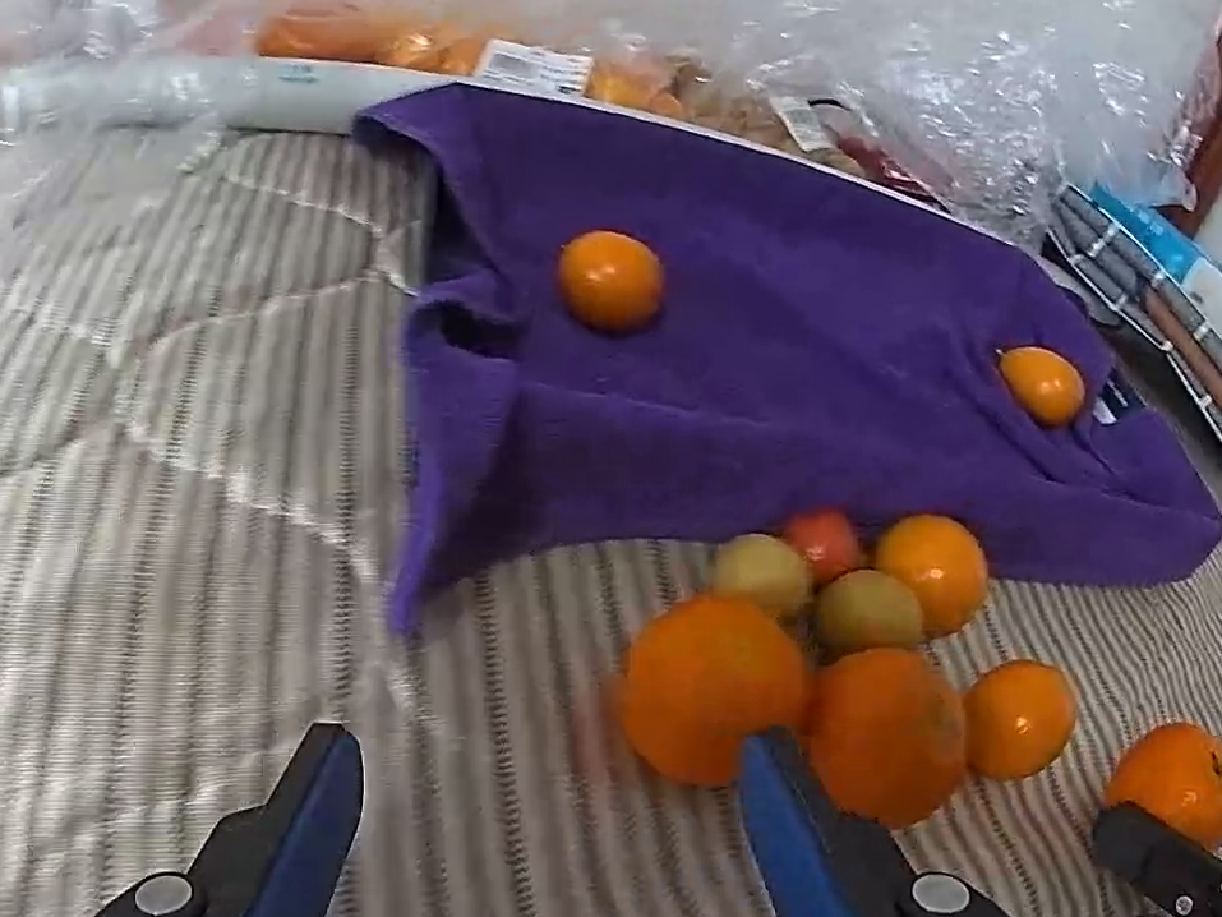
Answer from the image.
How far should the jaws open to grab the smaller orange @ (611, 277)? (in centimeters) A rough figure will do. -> Approximately 3 centimeters.
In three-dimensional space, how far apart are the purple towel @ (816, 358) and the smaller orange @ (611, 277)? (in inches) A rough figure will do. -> I get 3 inches.
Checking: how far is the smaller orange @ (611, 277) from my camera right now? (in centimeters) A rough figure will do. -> I'd say 23 centimeters.
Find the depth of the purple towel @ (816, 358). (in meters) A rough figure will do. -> Estimated at 0.27 meters.
